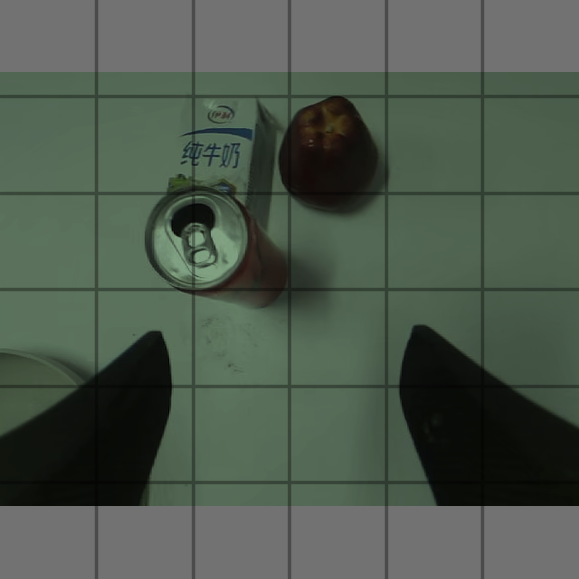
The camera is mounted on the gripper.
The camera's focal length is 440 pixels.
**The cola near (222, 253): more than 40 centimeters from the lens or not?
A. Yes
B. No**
B. No

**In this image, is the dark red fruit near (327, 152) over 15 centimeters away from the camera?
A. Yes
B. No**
A. Yes

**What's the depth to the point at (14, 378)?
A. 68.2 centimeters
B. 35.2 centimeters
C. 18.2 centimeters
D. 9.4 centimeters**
B. 35.2 centimeters

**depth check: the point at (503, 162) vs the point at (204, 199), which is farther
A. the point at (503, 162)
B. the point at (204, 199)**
A. the point at (503, 162)

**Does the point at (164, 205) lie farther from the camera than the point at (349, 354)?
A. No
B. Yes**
A. No

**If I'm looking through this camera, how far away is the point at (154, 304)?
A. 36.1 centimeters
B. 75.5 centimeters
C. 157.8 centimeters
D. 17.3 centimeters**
A. 36.1 centimeters

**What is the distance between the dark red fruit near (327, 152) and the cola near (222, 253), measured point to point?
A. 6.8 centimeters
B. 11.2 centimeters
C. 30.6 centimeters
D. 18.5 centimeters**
B. 11.2 centimeters

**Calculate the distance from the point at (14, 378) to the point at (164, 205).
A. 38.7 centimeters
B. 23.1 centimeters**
B. 23.1 centimeters

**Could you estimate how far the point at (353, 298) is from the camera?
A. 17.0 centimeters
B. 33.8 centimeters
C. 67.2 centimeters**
B. 33.8 centimeters

